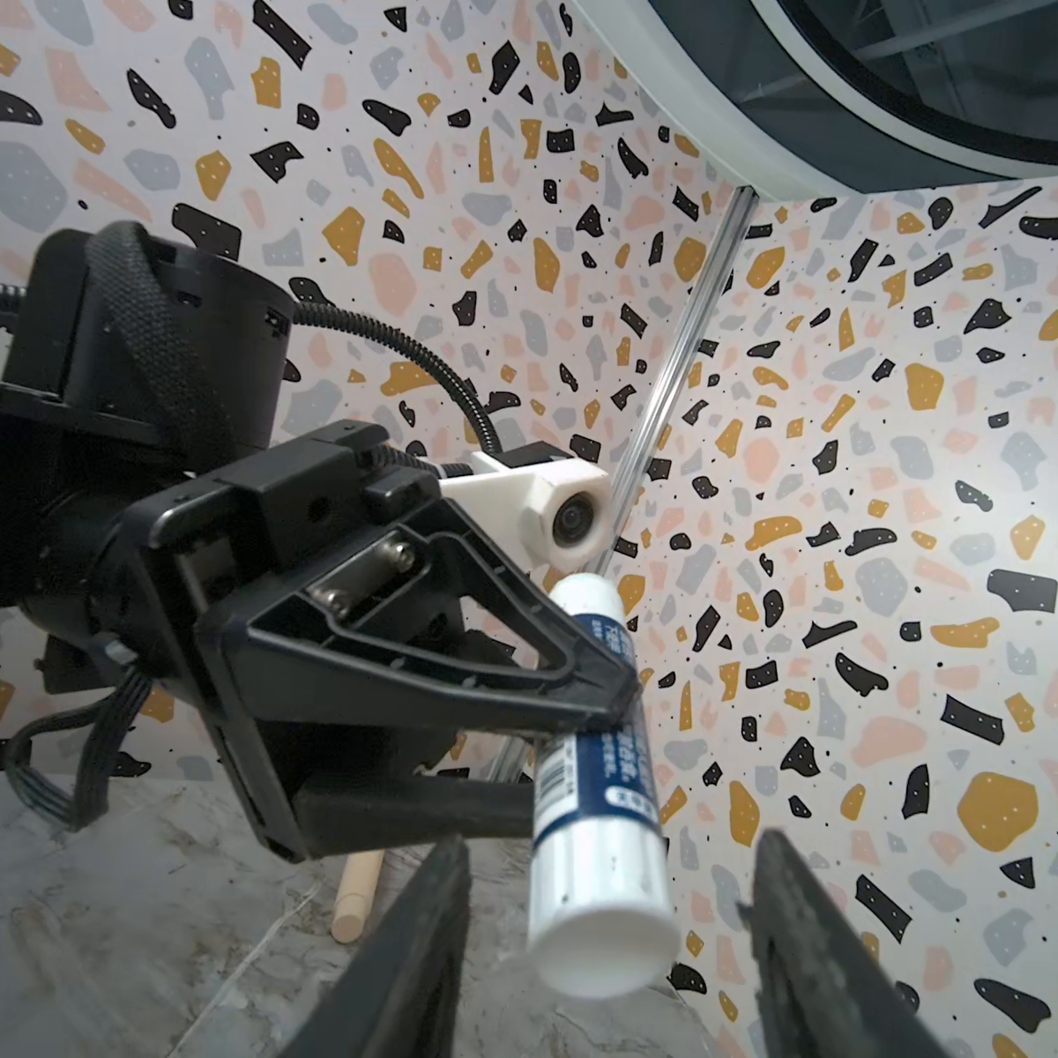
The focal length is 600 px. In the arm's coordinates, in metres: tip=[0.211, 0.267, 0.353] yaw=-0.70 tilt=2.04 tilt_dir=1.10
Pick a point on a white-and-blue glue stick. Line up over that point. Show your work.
White-and-blue glue stick: pixel (594, 823)
Going straight down, the gripper lands at: (593, 891)
Gap right in the picture ~ -0.002 m
Gap up in the picture ~ 0.009 m
Picture right, in the arm's axes = (cos(yaw), sin(yaw)) = (cos(-0.70), sin(-0.70)) = (0.765, -0.644)
Picture up, in the arm's axes = (-sin(yaw), cos(yaw)) = (0.644, 0.765)
Move = gap right * picture right + gap up * picture up = -0.002 * (0.765, -0.644) + 0.009 * (0.644, 0.765) = (0.004, 0.008) m
Target = tip + move = (0.211, 0.267) + (0.004, 0.008) = (0.215, 0.275) m
Length of the move = sqrt(0.004**2 + 0.008**2) = 0.009 m
Lined up already (within 0.02 m)? 0.009 < 0.02, so yes
